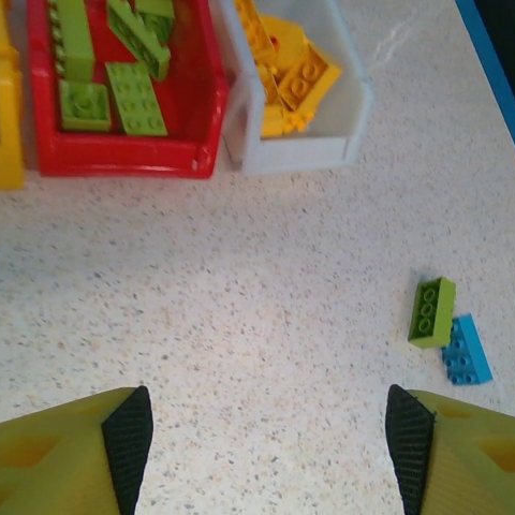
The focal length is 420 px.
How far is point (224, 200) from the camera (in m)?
0.354
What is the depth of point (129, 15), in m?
0.328
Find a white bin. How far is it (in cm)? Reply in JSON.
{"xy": [296, 162], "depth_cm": 35.6}
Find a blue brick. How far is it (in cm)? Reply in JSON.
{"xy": [465, 351], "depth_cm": 38.6}
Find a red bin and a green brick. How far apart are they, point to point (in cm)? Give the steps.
Red bin: pixel (123, 166), depth: about 28.7 cm
Green brick: pixel (431, 311), depth: about 38.4 cm
Offset across the image: about 27.6 cm
Depth offset = 38.4 - 28.7 = 9.7 cm
Distance = sqrt(offset across the image^2 + depth offset^2) = sqrt(27.6^2 + 9.7^2) = 29.3 cm
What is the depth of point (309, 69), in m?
0.354
